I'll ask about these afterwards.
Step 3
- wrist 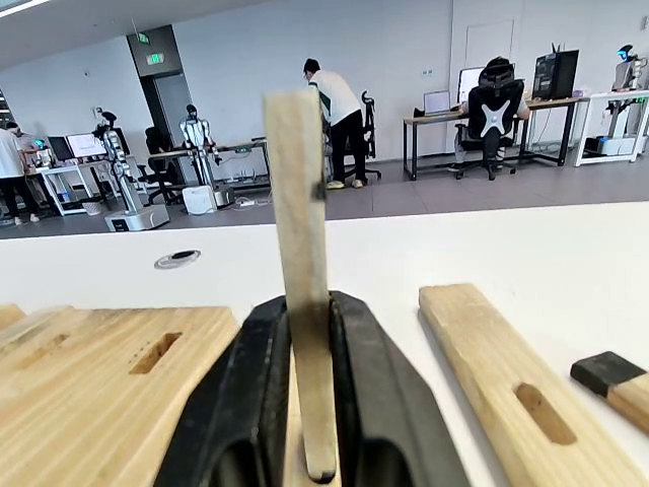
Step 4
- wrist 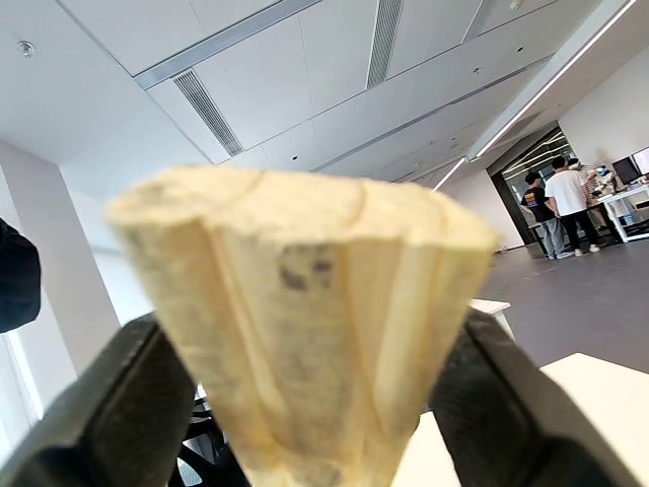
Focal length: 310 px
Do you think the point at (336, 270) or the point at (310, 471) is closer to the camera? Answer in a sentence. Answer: Of the point at (336, 270) and the point at (310, 471), the shallower in depth is the point at (336, 270).
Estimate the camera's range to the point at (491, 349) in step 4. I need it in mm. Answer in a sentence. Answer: Looking through the camera, the point at (491, 349) in step 4 is about 63 millimeters away.
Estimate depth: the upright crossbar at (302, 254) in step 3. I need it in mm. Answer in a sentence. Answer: Measured from the camera, the upright crossbar at (302, 254) in step 3 is 81 millimeters away.
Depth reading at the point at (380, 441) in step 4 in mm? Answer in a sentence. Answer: The depth of the point at (380, 441) in step 4 is 71 millimeters.
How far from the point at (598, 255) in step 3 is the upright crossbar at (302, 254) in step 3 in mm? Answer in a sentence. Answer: Measured point to point, the upright crossbar at (302, 254) in step 3 and the point at (598, 255) in step 3 are 331 millimeters apart.
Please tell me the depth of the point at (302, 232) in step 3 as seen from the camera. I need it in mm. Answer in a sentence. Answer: From where the picture was taken, the point at (302, 232) in step 3 is about 80 millimeters away.
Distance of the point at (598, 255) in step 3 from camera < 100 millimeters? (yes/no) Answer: no
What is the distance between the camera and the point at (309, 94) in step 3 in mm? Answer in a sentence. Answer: The point at (309, 94) in step 3 appears at a camera distance of 73 millimeters.
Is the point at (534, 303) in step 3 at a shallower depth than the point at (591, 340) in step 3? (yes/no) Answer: no
